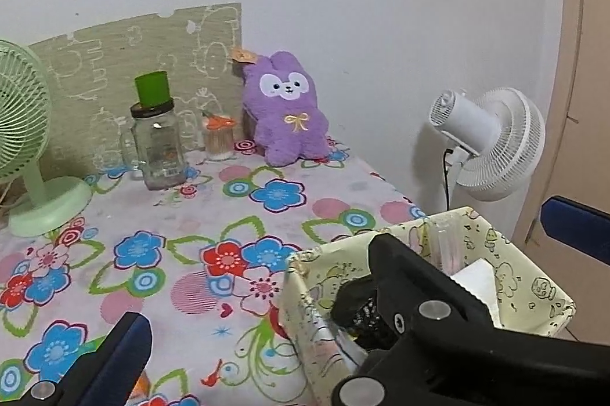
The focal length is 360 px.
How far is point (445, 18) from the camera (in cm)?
71.9
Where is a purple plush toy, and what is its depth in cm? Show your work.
Pixel: (280, 95)
Edges: (254, 118), (316, 98)
Size in pixels = sqrt((316 - 254)^2 + (118 - 98)^2) = 65 px
Actual size: about 11.7 cm
Distance from the camera = focal length * actual size / size in pixels = 360 * 11.7 / 65 = 64.8 cm
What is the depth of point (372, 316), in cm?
26.4
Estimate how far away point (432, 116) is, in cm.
75.0
